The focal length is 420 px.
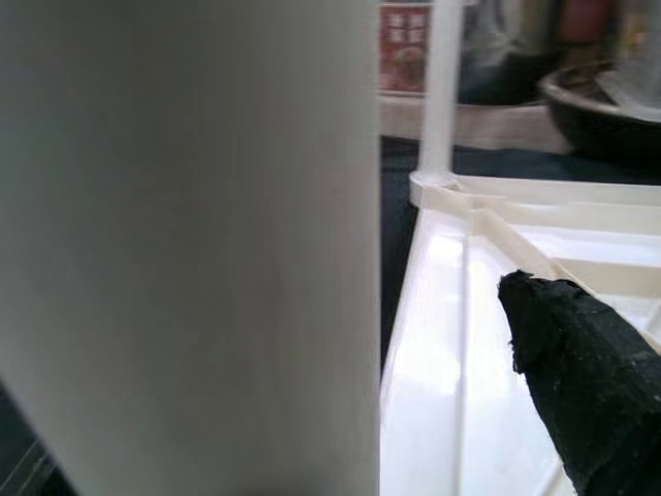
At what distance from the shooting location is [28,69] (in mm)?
38

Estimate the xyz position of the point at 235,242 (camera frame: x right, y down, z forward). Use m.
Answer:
(-0.014, 0.000, 0.063)

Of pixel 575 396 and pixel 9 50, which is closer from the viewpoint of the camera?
pixel 9 50

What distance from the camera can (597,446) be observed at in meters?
0.06

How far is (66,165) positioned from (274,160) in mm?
28

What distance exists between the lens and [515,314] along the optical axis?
0.302 feet

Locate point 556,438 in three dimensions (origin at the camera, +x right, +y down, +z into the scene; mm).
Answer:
(39, 34, 72)

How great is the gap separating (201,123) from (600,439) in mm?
69

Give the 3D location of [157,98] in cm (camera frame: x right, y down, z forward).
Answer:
(-1.6, -1.4, 3.9)

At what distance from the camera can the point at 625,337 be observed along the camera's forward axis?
2.79 inches

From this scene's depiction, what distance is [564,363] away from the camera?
0.07m

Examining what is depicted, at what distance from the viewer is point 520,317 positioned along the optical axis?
9.0 cm

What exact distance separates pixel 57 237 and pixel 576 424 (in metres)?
0.08

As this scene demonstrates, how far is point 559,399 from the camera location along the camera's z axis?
70 mm

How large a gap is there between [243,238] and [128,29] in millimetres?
32

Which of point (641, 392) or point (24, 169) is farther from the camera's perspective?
point (641, 392)

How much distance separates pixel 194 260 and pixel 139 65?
20 mm

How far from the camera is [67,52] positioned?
3.8 cm

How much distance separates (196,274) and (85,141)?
1.7cm

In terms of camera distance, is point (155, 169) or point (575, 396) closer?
point (155, 169)

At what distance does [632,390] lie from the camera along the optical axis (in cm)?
6.3
